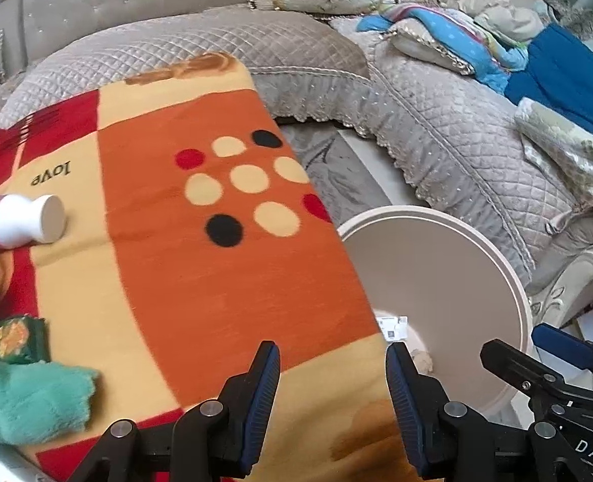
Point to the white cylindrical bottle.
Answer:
(17,222)

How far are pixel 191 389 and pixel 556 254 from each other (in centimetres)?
68.8

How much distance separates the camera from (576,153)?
0.416 metres

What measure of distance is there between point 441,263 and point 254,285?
302mm

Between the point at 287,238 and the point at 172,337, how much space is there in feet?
0.351

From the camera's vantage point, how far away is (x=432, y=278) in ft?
1.405

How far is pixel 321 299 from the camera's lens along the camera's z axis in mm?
203

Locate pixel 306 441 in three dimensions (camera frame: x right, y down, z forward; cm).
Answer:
(0.3, 11.1, 14.7)

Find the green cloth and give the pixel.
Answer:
(12, 396)

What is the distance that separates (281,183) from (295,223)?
4.5 cm

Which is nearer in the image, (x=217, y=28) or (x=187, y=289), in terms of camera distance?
(x=187, y=289)

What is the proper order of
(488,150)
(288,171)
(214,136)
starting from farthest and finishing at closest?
(488,150) → (214,136) → (288,171)

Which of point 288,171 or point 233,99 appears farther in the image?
point 233,99

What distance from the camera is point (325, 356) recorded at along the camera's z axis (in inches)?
7.05

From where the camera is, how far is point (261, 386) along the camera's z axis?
0.090 m

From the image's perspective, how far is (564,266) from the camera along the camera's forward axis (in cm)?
47.2

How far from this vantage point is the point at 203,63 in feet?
1.355

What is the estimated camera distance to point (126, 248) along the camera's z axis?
0.697ft

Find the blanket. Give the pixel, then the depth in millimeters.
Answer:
[196, 269], 207 millimeters

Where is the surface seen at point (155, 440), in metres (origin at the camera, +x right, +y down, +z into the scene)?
(-0.042, 0.054, 0.068)
